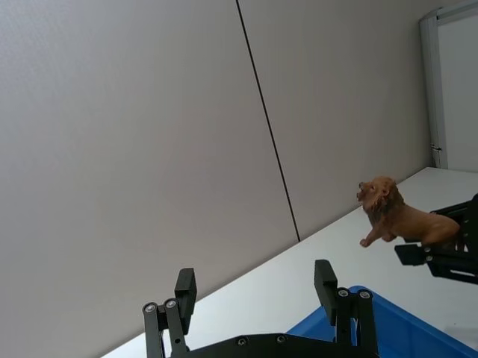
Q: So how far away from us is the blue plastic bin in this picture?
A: About 0.312 m
